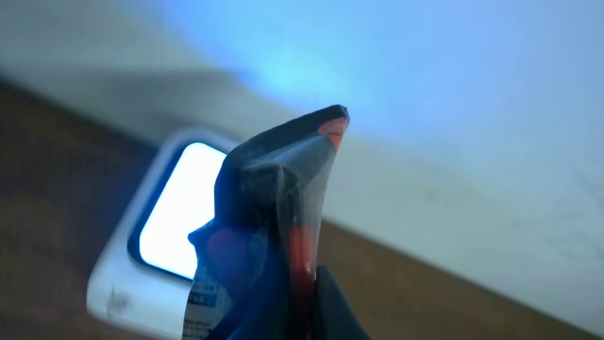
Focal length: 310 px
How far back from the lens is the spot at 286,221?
Around 96mm.
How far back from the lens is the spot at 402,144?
Around 234mm.
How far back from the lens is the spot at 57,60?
Around 226mm.
